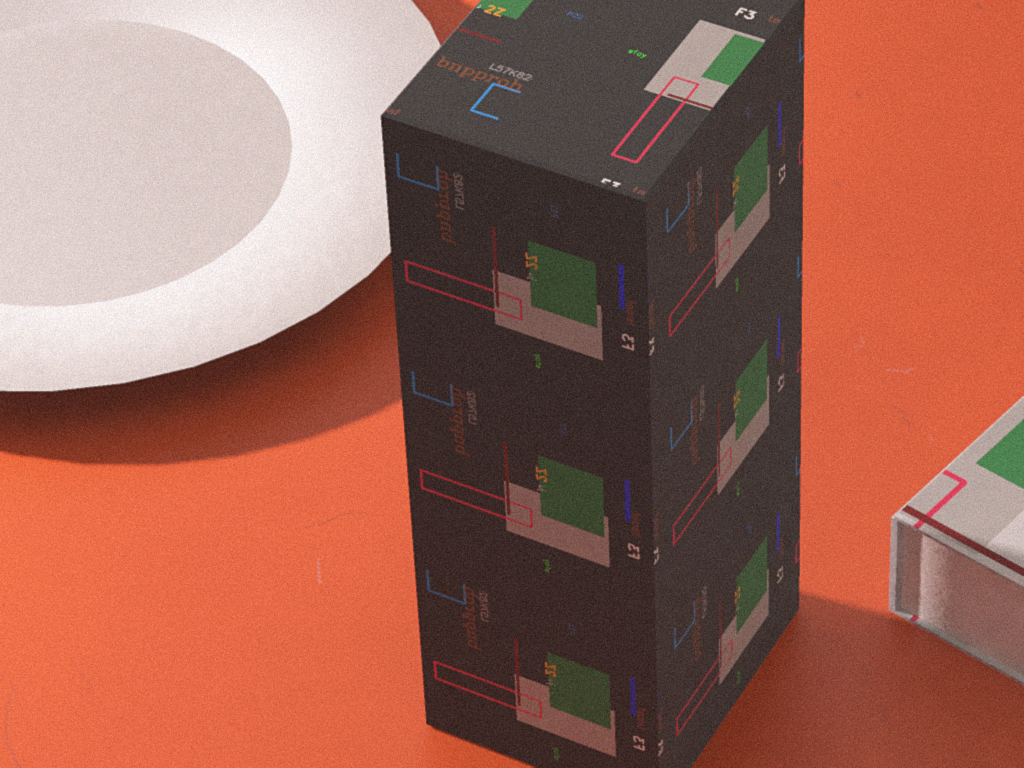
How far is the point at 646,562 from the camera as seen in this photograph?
3.395ft

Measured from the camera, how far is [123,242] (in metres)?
1.252

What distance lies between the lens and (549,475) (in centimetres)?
103.2

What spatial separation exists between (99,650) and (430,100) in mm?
223

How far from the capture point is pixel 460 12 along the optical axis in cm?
132.9

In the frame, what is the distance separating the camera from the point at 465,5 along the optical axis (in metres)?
1.331

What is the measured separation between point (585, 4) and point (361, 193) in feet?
0.829

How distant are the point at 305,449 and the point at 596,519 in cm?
17.7

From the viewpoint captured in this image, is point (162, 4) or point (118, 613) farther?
point (162, 4)

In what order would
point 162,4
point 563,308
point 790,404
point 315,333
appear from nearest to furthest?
point 563,308 < point 790,404 < point 315,333 < point 162,4

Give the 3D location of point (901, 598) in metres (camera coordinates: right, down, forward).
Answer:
(0.100, 0.055, 1.140)

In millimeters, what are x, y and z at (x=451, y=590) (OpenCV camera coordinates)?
(-15, 50, 1078)

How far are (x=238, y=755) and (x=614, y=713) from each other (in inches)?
3.98

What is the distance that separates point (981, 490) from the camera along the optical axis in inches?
44.22

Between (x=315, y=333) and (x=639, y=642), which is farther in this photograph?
(x=315, y=333)

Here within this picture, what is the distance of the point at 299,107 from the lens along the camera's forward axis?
1.290 m

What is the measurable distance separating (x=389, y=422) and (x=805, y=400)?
11.2 cm

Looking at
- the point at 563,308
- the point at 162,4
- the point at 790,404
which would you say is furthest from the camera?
the point at 162,4

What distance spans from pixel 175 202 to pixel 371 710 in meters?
0.203

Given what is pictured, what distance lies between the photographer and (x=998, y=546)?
3.637ft

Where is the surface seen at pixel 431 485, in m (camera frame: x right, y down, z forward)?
(-0.019, 0.024, 1.056)

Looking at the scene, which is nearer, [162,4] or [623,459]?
[623,459]

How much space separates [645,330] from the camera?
98.4 centimetres
